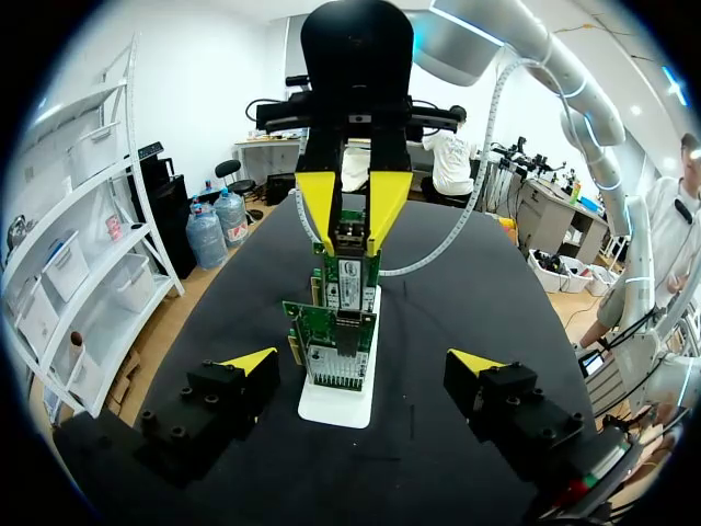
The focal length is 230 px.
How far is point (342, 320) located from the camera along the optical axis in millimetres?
142

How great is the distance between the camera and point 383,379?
0.848 feet

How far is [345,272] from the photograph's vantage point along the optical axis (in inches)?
5.30

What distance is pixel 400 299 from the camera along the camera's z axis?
370 mm

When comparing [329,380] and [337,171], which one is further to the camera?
[329,380]

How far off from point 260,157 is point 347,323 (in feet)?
10.40

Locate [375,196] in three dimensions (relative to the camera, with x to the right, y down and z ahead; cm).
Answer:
(0.8, -4.3, 13.5)

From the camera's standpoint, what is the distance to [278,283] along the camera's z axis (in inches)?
14.91

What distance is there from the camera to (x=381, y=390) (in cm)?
24.7

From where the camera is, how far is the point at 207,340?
0.27m

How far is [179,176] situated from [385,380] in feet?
5.64

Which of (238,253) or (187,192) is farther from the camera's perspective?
(187,192)

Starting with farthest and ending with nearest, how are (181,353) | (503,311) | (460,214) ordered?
(460,214), (503,311), (181,353)

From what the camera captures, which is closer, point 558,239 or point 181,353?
point 181,353

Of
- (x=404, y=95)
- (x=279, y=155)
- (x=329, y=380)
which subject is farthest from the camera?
(x=279, y=155)

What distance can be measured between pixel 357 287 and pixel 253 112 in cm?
310.2

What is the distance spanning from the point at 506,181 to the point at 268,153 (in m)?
2.96

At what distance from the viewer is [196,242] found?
1.33 metres

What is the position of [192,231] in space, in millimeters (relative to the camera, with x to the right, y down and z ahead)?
(-1178, -253, 1281)

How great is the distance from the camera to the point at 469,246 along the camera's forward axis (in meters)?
0.52

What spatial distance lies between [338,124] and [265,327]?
0.907 feet

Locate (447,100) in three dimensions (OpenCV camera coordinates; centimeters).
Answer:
(105.7, -205.7, 213.2)

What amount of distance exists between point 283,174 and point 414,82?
1985 mm
